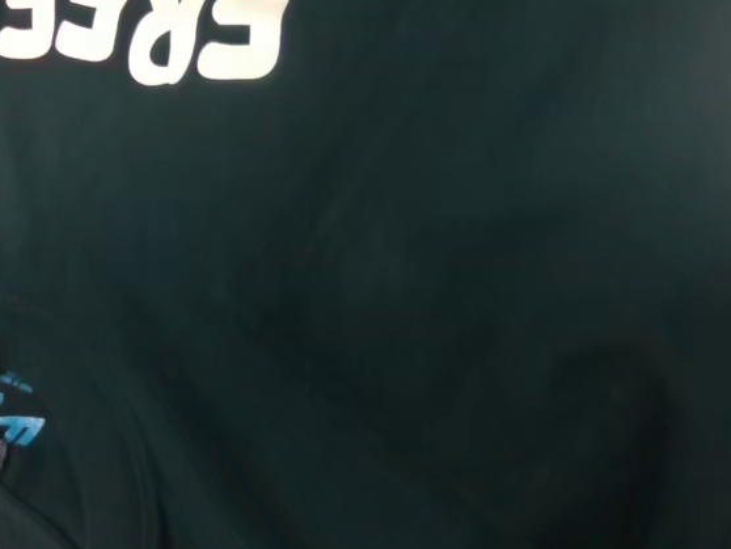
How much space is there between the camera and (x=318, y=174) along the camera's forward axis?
259 mm

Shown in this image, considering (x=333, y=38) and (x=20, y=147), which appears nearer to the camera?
(x=333, y=38)

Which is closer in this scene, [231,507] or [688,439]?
[688,439]

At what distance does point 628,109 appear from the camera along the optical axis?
217 mm

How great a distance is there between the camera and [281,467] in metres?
0.243

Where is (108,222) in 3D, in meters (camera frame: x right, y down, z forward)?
(-0.096, -0.020, 0.296)

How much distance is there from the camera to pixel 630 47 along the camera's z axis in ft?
0.722

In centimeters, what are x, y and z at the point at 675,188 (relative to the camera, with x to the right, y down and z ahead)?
(8.1, -2.3, 20.8)

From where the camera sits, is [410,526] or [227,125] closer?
[410,526]

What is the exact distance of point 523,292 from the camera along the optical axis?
22.1cm

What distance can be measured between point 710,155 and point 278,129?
136 millimetres

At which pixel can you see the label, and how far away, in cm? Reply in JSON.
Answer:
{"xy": [5, 433], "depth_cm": 29.6}

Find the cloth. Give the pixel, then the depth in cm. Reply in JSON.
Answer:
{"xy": [463, 274], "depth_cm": 23.0}

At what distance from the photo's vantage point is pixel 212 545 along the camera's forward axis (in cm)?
24.7

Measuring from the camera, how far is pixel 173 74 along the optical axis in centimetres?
29.7

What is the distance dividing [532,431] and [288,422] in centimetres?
7.6

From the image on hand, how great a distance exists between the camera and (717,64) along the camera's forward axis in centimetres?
20.9

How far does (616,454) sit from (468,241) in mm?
70
